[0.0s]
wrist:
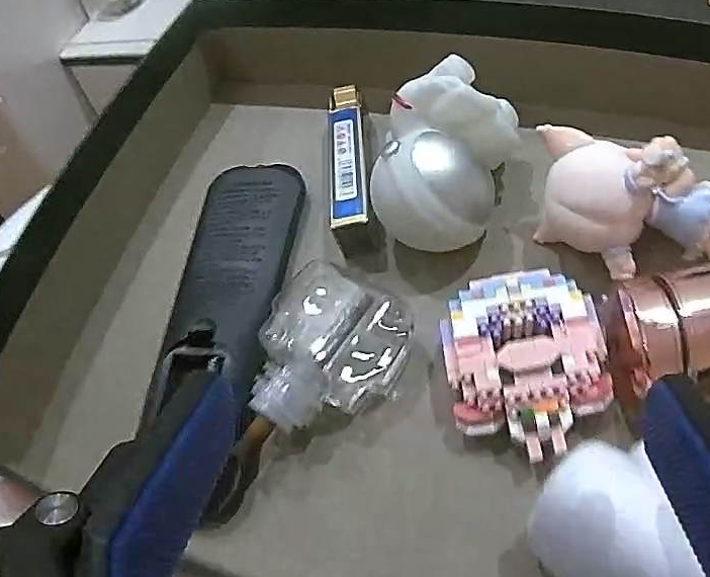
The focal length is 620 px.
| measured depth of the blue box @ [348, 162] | 249 mm |
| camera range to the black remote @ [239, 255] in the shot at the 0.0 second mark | 244 mm |
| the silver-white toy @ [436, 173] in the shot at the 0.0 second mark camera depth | 210 mm |
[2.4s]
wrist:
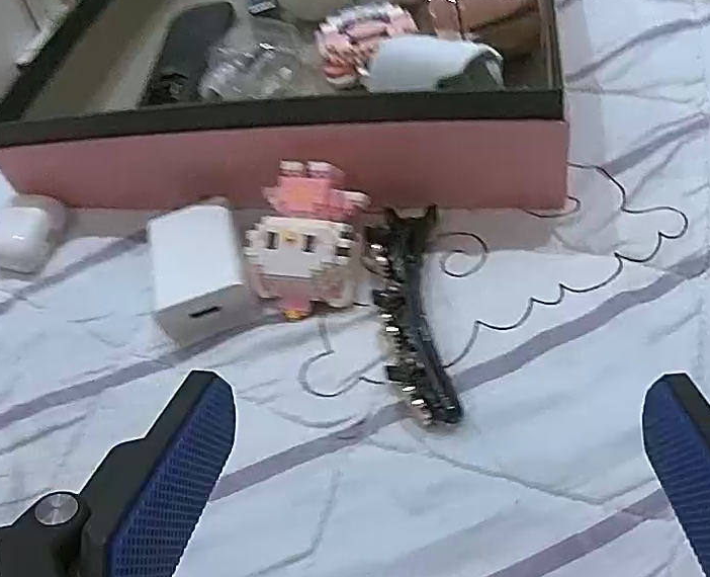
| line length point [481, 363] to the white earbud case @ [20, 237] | 228 mm |
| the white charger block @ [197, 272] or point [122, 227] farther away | Point [122, 227] |
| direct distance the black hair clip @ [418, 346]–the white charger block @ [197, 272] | 91 mm |
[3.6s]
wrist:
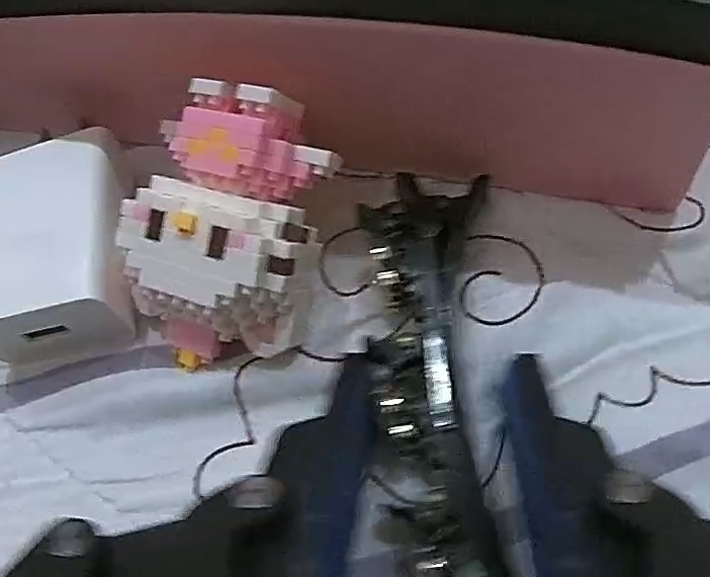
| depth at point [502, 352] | 125 mm |
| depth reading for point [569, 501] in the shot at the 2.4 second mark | 178 mm |
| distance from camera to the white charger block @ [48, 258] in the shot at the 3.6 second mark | 129 mm |
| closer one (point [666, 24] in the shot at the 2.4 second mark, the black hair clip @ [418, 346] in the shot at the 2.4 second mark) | The black hair clip @ [418, 346] in the shot at the 2.4 second mark |
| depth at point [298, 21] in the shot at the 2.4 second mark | 352 mm |
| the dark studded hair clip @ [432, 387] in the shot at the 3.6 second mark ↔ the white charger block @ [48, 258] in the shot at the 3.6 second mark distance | 88 mm |
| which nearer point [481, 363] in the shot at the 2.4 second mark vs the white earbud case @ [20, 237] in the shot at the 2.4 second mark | Point [481, 363] in the shot at the 2.4 second mark |
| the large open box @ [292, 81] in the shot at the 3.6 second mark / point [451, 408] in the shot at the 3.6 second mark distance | 74 mm |
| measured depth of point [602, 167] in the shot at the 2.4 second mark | 249 mm |
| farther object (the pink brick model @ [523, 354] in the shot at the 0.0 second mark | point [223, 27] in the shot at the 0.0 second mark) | Point [223, 27] in the shot at the 0.0 second mark |
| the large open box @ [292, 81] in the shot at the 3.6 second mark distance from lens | 127 mm |
